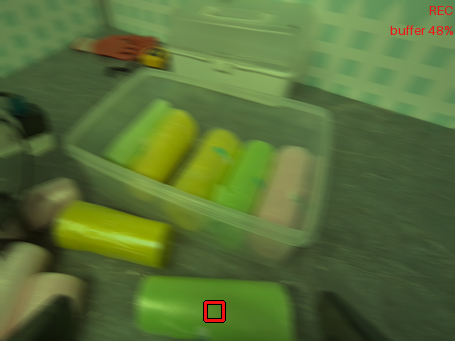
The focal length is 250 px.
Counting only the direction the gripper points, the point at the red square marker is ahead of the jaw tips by 0.090 m.
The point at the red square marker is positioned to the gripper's right.
